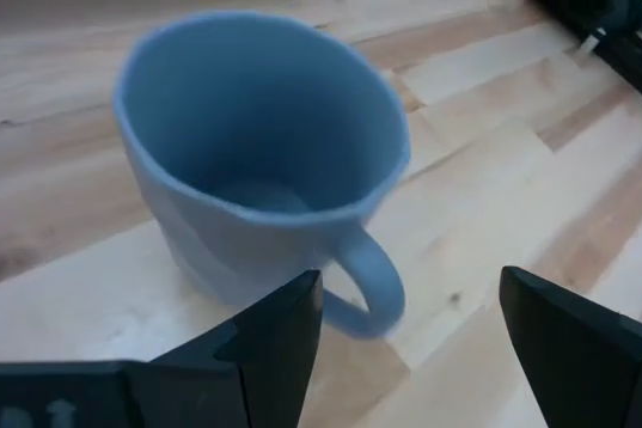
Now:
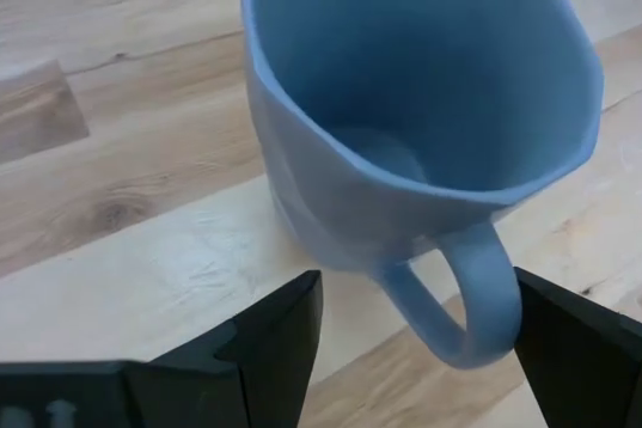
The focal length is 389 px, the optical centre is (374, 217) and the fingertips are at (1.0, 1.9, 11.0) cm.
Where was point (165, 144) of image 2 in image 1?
[51, 199]
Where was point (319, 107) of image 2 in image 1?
[204, 171]
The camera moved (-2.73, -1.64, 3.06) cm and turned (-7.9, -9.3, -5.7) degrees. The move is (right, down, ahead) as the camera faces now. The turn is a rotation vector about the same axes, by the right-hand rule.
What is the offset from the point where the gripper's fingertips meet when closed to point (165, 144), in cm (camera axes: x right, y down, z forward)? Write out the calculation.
Match in image 1: (51, 199)
Lens distortion: small
Without the rotation = (51, 199) rotated by (7.9, 9.3, 5.7) degrees = (146, 123)
Shift in y = 123 − 144 = -21 px
Pixels from centre = 123 − 217 = -94 px
Depth = (focal length × move down − pixels from centre × move ahead) / shift = (389 × (-1.64) − (-94) × 3.06) / (-21) = (-637.96 − (-287.64)) / (-21) = -350.32 / (-21) = 16.7 cm
Right of the camera = (x − centre x) × depth / focal length = (165 − 374) × 16.7 / 389 = -9.0 cm
Down from the camera = (y − centre y) × depth / focal length = (144 − 217) × 16.7 / 389 = -3.1 cm
Offset = (right, down, depth) − fingertips = (-9.0, -3.1, 16.7) − (1.0, 1.9, 11.0) = (-10.0, -5.0, 5.7) cm
Between the fingers? no
